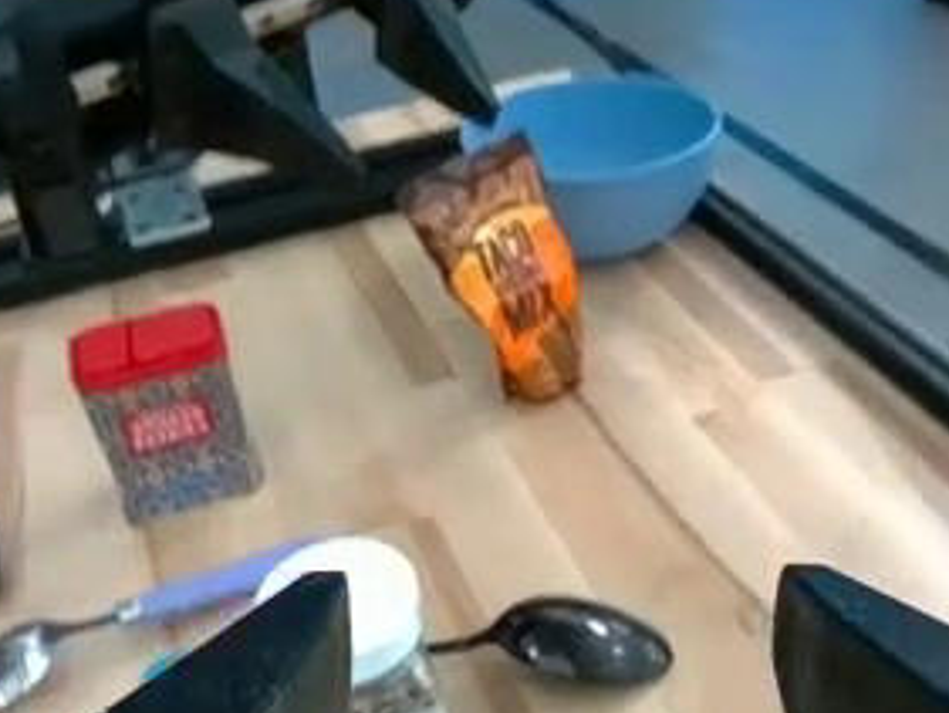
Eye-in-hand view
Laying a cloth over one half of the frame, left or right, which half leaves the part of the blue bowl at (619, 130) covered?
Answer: Right.
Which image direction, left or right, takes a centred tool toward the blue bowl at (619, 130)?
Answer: Right.
